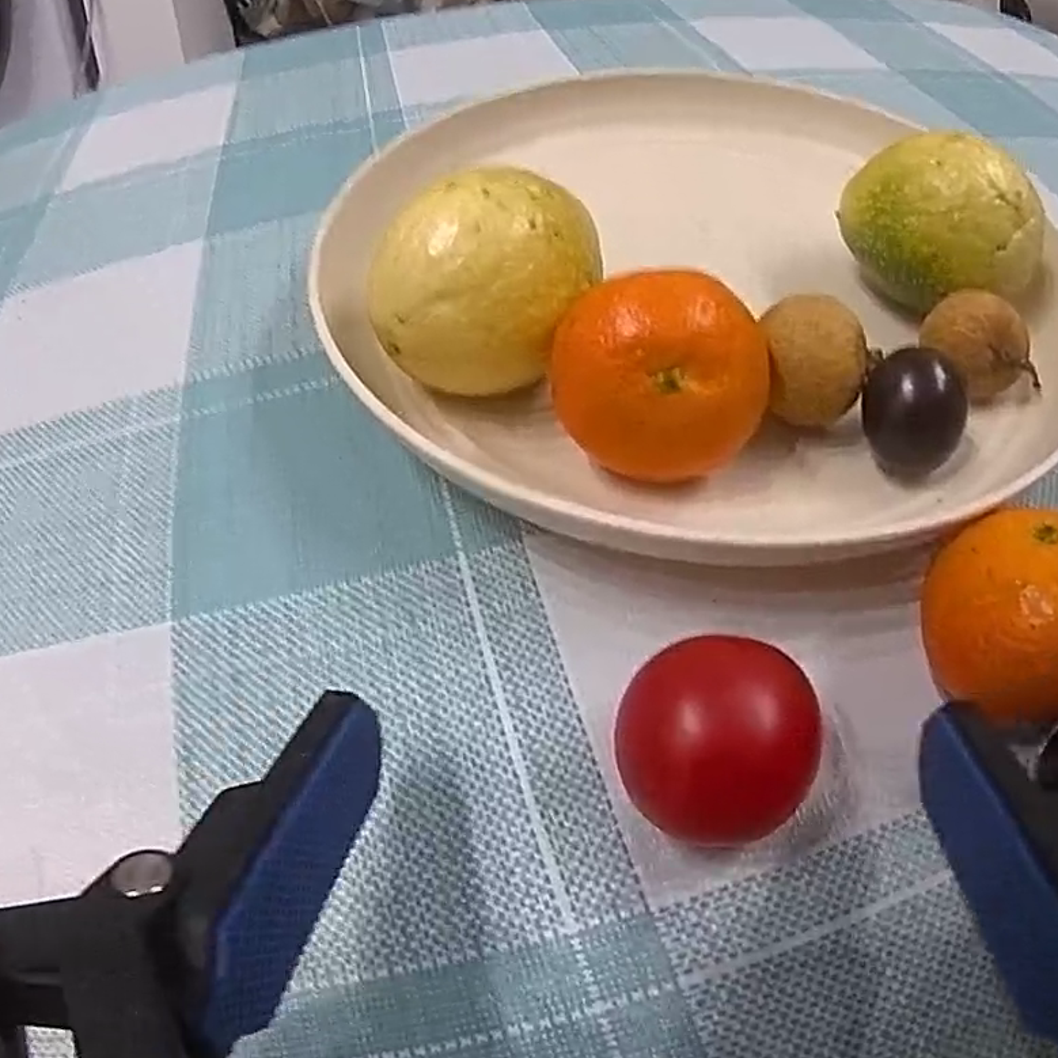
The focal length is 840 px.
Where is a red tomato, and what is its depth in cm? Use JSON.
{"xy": [717, 723], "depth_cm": 12.8}
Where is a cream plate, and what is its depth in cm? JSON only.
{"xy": [709, 171], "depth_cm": 28.2}
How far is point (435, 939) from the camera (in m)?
0.136
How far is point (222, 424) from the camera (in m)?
0.220
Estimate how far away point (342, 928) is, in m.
0.135
